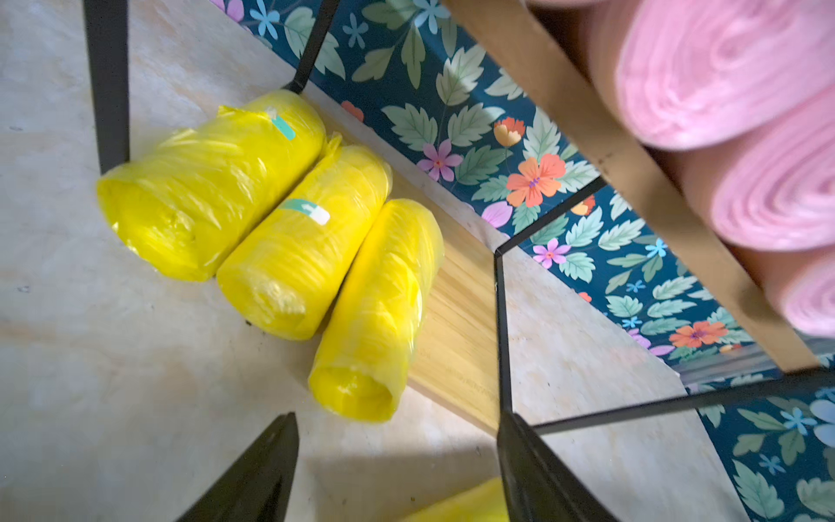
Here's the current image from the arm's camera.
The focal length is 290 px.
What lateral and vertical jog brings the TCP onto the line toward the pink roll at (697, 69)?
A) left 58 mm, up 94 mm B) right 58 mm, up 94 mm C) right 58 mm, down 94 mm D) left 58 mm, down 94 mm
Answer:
B) right 58 mm, up 94 mm
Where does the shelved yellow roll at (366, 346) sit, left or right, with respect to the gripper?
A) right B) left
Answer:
B) left
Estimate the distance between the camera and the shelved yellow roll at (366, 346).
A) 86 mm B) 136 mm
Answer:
B) 136 mm
